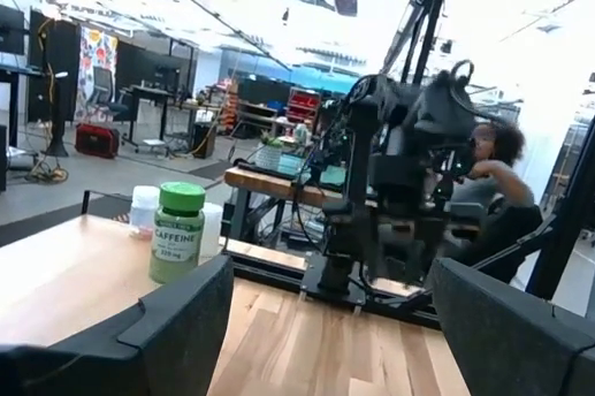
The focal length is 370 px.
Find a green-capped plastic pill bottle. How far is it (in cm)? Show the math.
Position in the image: (180, 218)
Endpoints: (154, 230), (201, 236)
Apparent span = √((201 − 154)² + (236 − 230)²) = 47 px
Physical span ≈ 4.6 cm
Distance from the camera = focal length × physical span / apparent span = 370 × 4.6 / 47 = 36.2 cm
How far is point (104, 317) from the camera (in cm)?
31.5
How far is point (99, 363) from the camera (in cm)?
4.7
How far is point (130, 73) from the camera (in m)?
5.39
